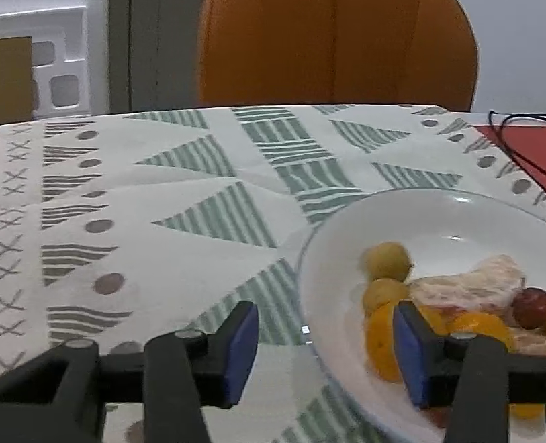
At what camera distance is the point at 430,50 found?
2.486ft

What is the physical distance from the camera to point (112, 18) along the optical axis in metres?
1.47

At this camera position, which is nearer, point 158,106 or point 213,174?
point 213,174

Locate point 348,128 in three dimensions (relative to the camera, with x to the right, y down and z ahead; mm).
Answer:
(71, -89, 469)

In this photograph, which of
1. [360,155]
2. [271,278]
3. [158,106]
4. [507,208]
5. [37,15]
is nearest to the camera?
[271,278]

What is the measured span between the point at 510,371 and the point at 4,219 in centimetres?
32.5

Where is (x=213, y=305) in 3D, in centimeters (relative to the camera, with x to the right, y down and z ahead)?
(-3.3, 4.7, 27.4)

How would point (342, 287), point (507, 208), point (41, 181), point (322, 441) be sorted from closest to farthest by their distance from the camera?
point (322, 441) → point (342, 287) → point (507, 208) → point (41, 181)

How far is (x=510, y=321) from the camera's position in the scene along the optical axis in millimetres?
262

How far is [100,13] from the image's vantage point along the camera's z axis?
4.757 ft

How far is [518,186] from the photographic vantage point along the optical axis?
1.277ft

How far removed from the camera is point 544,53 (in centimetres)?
94.3

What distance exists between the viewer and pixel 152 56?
62.66 inches

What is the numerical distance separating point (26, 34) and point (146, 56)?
42.2 centimetres

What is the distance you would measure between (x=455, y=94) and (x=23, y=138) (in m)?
0.66

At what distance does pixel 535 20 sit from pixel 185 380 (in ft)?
3.80

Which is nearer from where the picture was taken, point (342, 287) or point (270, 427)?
point (270, 427)

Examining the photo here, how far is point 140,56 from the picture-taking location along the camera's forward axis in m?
1.58

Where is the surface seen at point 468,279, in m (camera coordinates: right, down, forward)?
(0.118, 0.037, 0.287)

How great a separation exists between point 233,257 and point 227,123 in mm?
187

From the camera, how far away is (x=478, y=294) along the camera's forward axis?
26.8 centimetres

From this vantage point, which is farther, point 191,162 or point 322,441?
point 191,162

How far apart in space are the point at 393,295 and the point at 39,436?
8.64 inches
